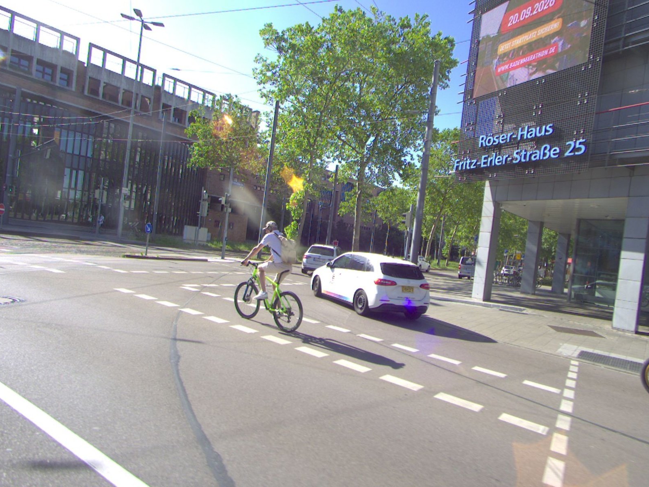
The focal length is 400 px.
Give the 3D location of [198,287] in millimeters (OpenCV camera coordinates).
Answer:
(-3413, 1155, 10953)

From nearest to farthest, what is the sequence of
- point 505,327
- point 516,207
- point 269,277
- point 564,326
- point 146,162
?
point 269,277, point 505,327, point 564,326, point 516,207, point 146,162

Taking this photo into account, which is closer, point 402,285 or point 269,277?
point 269,277

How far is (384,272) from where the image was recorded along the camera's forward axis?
31.3ft

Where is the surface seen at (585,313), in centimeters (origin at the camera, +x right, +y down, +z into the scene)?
(990, 256, 1479)

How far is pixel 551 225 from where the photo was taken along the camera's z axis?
2062cm

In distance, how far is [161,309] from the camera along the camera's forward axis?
24.6ft

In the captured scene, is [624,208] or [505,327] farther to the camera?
[624,208]

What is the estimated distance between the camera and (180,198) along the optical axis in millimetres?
53316

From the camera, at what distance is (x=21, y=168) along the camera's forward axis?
1647 inches

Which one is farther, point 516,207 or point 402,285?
point 516,207

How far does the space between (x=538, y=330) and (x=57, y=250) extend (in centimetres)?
1762

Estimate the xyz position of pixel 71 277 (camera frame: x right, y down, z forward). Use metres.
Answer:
(-5.99, 0.79, 9.68)

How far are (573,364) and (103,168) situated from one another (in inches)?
1930

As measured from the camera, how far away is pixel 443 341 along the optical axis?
8.09 meters

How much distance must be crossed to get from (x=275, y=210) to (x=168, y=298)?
68.5 meters

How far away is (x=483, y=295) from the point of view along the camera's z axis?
15839mm

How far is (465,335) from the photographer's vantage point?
371 inches

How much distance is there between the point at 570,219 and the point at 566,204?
4.39m

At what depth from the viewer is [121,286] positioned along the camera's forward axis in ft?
30.9

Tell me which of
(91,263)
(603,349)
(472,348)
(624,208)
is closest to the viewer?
(472,348)

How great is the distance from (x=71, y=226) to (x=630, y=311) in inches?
1917

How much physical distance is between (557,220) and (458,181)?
6454 millimetres
